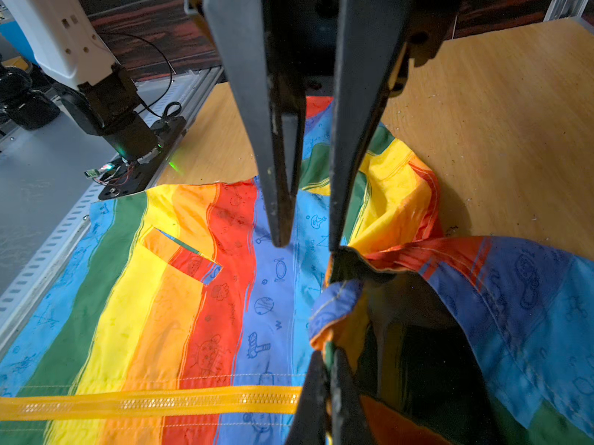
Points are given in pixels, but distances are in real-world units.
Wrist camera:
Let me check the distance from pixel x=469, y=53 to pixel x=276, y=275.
49.2 centimetres
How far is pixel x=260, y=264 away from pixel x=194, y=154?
28.1 centimetres
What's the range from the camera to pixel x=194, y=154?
46.2 centimetres
